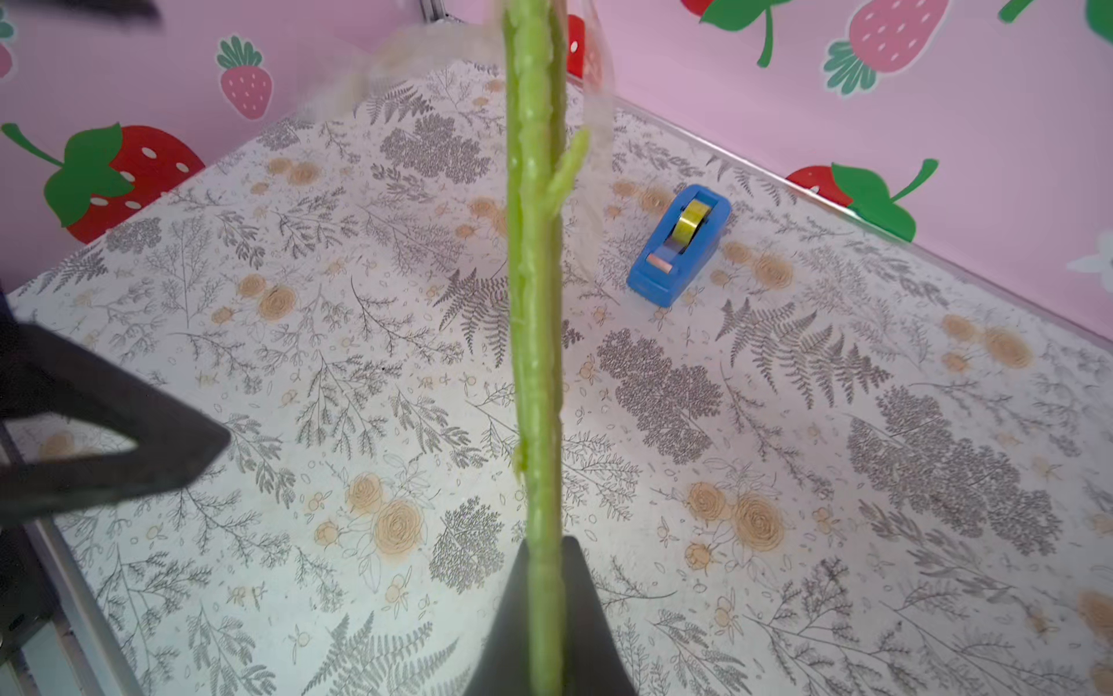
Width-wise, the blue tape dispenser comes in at 5.9 centimetres.
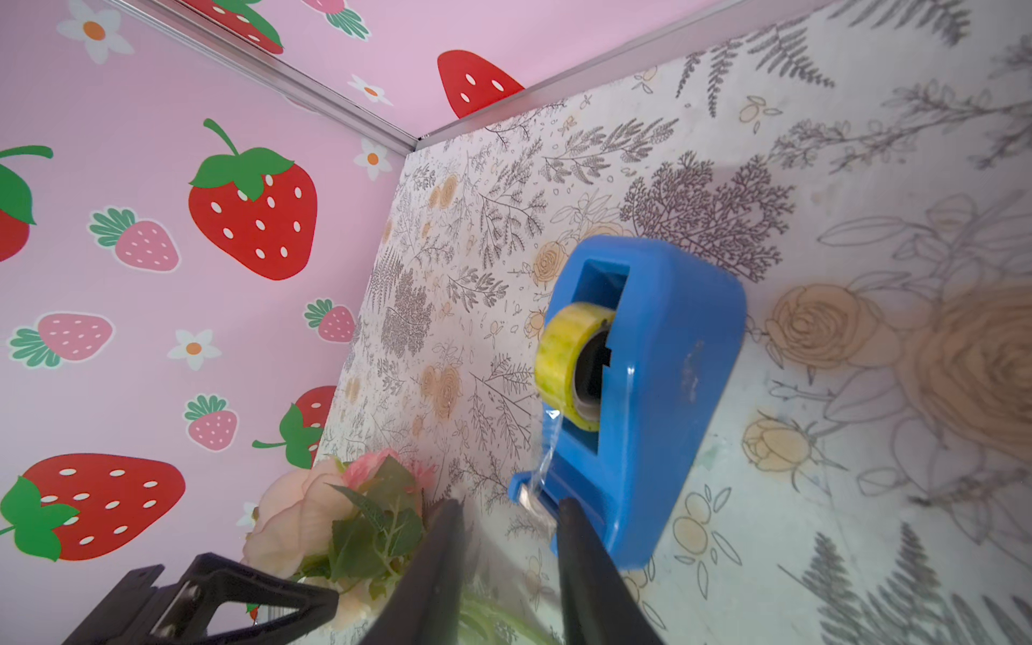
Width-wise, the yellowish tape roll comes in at 2.3 centimetres.
